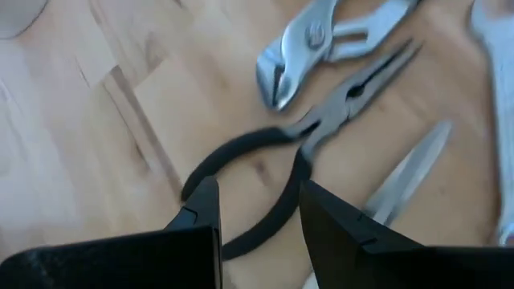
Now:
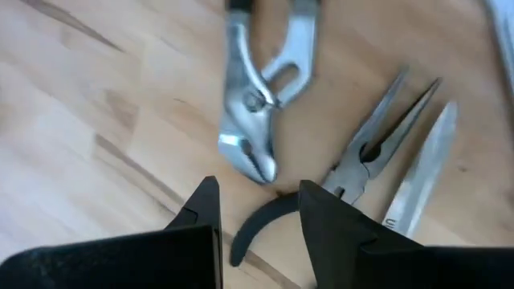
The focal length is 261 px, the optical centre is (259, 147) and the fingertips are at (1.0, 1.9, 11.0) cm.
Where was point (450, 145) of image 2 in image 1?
[437, 160]
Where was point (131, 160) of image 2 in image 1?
[134, 99]
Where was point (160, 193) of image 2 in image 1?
[143, 137]
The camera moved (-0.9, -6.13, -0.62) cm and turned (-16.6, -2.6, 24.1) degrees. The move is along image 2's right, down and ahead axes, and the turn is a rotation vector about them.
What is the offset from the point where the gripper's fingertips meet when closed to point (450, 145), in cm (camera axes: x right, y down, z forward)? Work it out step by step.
In image 1: (437, 160)
Lens distortion: small
Corrected for the turn = (437, 160) rotated by (16.6, 2.6, -24.1) degrees = (440, -2)
Disparity in y = -2 - 145 = -147 px
Pixels from centre = -2 - 147 = -149 px
Depth = (focal length * move down - pixels from centre * move ahead) / disparity = (261 * (-6.13) - (-149) * (-0.62)) / (-147) = (-1599.93 - 92.38) / (-147) = -1692.31 / (-147) = 11.5 cm
Right of the camera ~ 8.6 cm
Down from the camera ~ -0.1 cm
From the fingertips = (right, down, depth) - fingertips = (8.6, -0.1, 11.5) - (1.0, 1.9, 11.0) = (7.6, -2.0, 0.5) cm
Between the fingers? no
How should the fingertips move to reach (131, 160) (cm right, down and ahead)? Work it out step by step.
In image 1: (134, 99)
Lens distortion: small
Corrected for the turn = (134, 99) rotated by (16.6, 2.6, -24.1) degrees = (115, 77)
Disparity in y = 77 - 160 = -83 px
Pixels from centre = 77 - 147 = -70 px
Depth = (focal length * move down - pixels from centre * move ahead) / disparity = (261 * (-6.13) - (-70) * (-0.62)) / (-83) = (-1599.93 - 43.4) / (-83) = -1643.33 / (-83) = 19.8 cm
Right of the camera = (x - centre x) * depth / focal length = (131 - 259) * 19.8 / 261 = -9.7 cm
Down from the camera = (y - centre y) * depth / focal length = (160 - 147) * 19.8 / 261 = 1.0 cm
From the fingertips = (right, down, depth) - fingertips = (-9.7, 1.0, 19.8) - (1.0, 1.9, 11.0) = (-10.7, -0.9, 8.8) cm
Between the fingers? no
